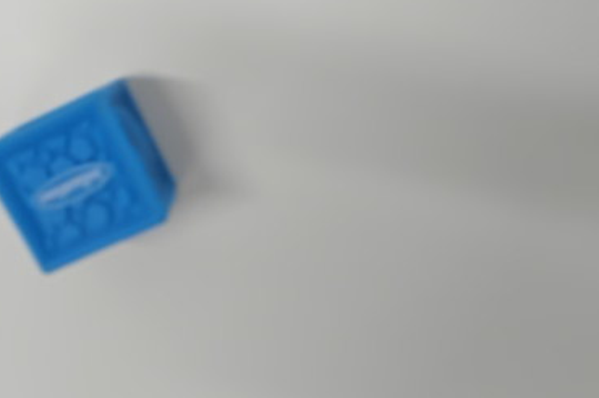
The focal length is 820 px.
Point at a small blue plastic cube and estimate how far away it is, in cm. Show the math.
Pixel: (83, 180)
Edges: (10, 214), (154, 143)
Apparent size = √((154 − 10)² + (214 − 143)²) = 161 px
Physical size ≈ 6.3 cm
Depth = focal length × physical size / apparent size = 820 × 6.3 / 161 = 32.1 cm
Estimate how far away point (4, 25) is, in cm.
33.6
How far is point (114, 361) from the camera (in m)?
0.378
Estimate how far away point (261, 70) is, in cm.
33.9
